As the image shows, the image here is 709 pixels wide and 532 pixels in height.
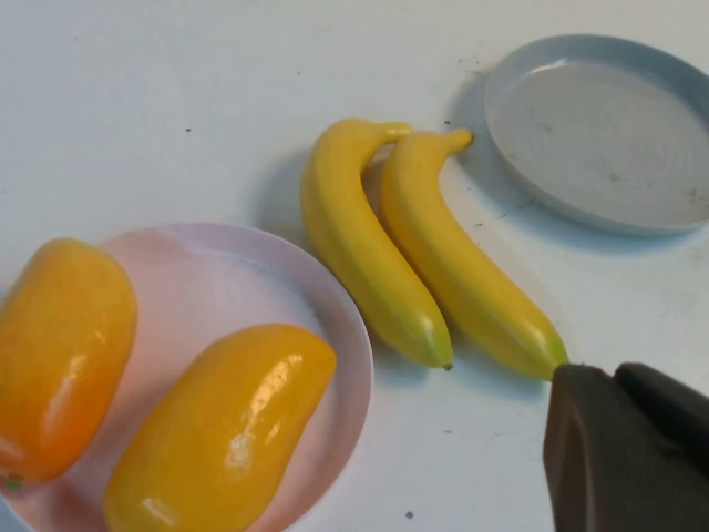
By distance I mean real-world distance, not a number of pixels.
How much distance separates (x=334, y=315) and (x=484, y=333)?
0.267ft

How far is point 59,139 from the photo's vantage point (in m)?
0.445

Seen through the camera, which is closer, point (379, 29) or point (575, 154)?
point (575, 154)

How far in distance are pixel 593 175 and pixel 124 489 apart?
0.337 m

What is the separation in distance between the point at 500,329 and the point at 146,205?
227mm

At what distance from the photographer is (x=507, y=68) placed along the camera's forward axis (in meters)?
0.484

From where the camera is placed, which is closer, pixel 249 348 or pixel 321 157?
pixel 249 348

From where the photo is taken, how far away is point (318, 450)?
0.323m

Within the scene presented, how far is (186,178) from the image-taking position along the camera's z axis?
0.428 metres

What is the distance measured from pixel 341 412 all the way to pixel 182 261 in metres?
0.131

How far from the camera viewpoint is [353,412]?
0.328 meters

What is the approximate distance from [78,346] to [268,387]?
0.085 metres

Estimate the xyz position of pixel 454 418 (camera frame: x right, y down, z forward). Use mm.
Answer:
(53, 72, 338)

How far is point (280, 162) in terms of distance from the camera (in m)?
0.440

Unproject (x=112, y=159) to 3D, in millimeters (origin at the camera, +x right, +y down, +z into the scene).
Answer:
(-154, -75, 436)

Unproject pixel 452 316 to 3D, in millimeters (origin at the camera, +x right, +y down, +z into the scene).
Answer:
(54, 22, 356)

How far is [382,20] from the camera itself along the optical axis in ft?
1.756

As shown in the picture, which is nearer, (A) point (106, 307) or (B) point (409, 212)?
(A) point (106, 307)

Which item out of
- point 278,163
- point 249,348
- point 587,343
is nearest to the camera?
point 249,348

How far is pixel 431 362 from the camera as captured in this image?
33.6 cm

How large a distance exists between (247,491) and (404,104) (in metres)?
0.305

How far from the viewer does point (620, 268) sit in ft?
1.304

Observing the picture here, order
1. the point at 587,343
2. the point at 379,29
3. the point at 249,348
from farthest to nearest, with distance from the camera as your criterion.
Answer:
the point at 379,29 > the point at 587,343 > the point at 249,348
